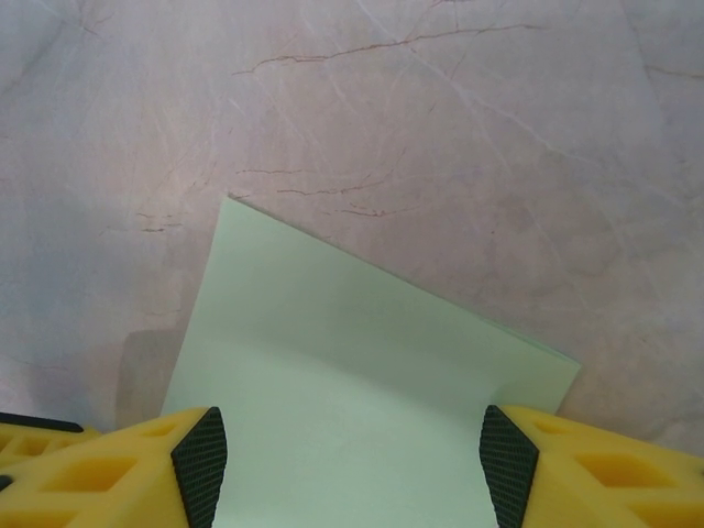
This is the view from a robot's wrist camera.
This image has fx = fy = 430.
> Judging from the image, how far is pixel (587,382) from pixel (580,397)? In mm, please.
The distance is about 4mm.
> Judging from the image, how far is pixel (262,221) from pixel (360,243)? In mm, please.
The distance is about 29mm.
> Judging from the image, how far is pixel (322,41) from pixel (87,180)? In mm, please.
The distance is about 98mm.
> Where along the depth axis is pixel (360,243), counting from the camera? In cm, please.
Looks like 10.2cm.
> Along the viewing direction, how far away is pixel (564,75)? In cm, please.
Approximately 7.8cm.
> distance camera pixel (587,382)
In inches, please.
The camera is 3.3in from pixel (587,382).
